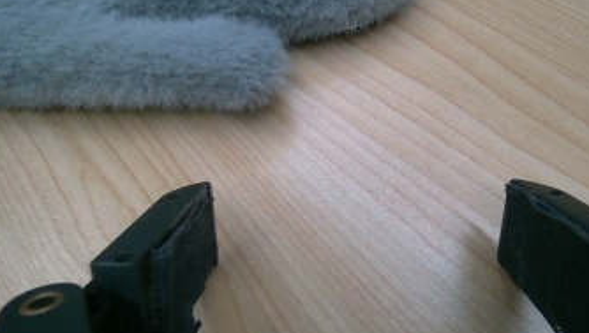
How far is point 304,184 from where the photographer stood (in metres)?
0.114

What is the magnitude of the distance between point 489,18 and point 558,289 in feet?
0.383

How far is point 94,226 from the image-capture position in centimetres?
11.1

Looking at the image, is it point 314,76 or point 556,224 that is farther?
point 314,76

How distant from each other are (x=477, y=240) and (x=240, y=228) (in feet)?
0.216

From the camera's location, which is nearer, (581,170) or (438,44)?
(581,170)

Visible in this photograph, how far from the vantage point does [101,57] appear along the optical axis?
116 mm

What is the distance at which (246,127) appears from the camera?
0.126 m

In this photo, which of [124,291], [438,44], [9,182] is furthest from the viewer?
[438,44]

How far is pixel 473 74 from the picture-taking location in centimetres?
13.3

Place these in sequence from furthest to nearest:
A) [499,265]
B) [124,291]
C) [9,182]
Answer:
1. [9,182]
2. [499,265]
3. [124,291]

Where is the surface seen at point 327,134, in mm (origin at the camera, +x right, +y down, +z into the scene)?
(11, -10, 123)

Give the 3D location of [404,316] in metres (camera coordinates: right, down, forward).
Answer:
(0.028, 0.038, 0.093)

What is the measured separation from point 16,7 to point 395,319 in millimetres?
139

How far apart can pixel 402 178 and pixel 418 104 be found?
0.030 metres

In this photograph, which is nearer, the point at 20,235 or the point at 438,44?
the point at 20,235

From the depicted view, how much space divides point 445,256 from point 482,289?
0.040 ft

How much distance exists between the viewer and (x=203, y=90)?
0.117m

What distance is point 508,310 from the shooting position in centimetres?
9.2

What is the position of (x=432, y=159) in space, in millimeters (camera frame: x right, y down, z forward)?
(43, -2, 116)

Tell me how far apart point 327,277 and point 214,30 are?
0.262ft

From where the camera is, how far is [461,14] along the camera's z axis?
0.149 metres

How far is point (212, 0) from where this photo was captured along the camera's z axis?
0.126 metres
